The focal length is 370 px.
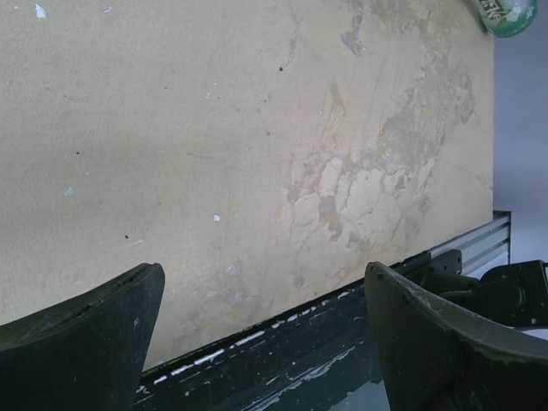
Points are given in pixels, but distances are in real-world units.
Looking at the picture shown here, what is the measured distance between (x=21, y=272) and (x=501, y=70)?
694 mm

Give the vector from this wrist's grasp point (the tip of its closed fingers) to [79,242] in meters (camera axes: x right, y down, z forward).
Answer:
(-0.114, -0.003, 0.078)

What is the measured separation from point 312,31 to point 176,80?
0.145 metres

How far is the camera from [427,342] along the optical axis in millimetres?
85

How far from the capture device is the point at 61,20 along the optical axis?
21.3cm

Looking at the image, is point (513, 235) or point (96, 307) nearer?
point (96, 307)

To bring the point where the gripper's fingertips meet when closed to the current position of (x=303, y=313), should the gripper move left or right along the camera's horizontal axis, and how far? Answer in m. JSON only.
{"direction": "right", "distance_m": 0.032}

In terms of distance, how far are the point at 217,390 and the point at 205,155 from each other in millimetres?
184

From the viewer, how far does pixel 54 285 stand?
0.218 m

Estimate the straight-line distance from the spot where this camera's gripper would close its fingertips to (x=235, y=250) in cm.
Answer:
15.2

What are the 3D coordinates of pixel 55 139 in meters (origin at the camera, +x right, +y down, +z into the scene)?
(-0.127, -0.038, 0.214)

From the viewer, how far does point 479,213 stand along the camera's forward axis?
0.584 m

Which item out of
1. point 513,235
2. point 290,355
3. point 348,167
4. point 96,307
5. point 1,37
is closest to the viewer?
point 96,307

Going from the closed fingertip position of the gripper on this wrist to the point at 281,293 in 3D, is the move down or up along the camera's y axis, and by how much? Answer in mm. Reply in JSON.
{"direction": "down", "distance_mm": 53}

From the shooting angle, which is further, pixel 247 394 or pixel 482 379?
pixel 247 394

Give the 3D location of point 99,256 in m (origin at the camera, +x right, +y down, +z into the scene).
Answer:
(-0.110, 0.032, 0.233)

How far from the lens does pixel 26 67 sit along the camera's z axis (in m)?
0.204

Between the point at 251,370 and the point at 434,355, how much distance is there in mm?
258

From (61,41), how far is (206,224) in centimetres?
14.6

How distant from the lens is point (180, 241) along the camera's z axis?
0.876ft

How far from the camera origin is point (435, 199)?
48.9 cm

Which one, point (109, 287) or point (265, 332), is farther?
point (265, 332)

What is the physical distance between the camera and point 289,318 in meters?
0.337

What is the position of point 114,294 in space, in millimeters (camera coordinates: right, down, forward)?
(-46, 26, 106)

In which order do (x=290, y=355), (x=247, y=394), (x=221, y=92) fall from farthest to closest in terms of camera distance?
(x=290, y=355) → (x=247, y=394) → (x=221, y=92)

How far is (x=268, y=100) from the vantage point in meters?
0.307

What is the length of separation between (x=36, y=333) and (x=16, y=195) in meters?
0.159
